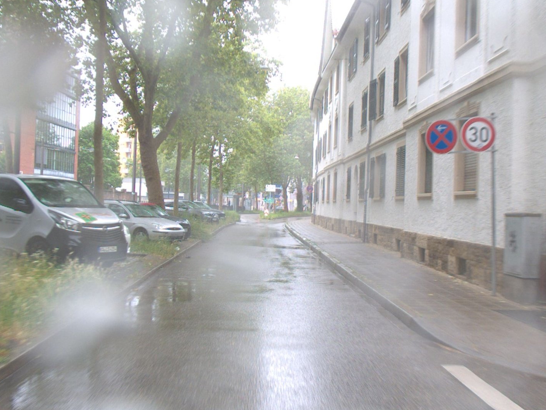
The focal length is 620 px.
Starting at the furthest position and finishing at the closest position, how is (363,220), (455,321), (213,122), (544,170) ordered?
(213,122)
(363,220)
(544,170)
(455,321)

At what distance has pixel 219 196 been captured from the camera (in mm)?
64314

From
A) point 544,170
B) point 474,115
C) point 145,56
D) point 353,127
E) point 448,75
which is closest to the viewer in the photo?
point 544,170

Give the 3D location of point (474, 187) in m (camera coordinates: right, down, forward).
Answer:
(4.06, -0.34, 12.50)

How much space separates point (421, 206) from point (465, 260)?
346cm

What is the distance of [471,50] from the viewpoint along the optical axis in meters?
12.8

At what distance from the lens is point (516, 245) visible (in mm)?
10150

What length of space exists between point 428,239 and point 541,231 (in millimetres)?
5744

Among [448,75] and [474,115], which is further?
[448,75]

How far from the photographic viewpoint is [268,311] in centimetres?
855

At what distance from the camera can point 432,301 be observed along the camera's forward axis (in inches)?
348

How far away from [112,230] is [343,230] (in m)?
20.9

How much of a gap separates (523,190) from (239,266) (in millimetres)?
6748

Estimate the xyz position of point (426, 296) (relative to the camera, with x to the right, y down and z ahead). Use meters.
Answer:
(2.30, 1.31, 9.31)

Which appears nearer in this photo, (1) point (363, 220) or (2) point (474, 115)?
(2) point (474, 115)

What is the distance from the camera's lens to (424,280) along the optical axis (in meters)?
11.5

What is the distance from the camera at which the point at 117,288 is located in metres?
10.1

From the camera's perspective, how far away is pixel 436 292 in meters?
10.4

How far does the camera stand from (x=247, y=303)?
30.4ft

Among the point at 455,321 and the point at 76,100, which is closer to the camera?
the point at 455,321

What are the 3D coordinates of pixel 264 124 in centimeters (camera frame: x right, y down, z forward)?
(-71, -651, 5241)

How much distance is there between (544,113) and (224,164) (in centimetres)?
5584

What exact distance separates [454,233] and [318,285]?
3963mm
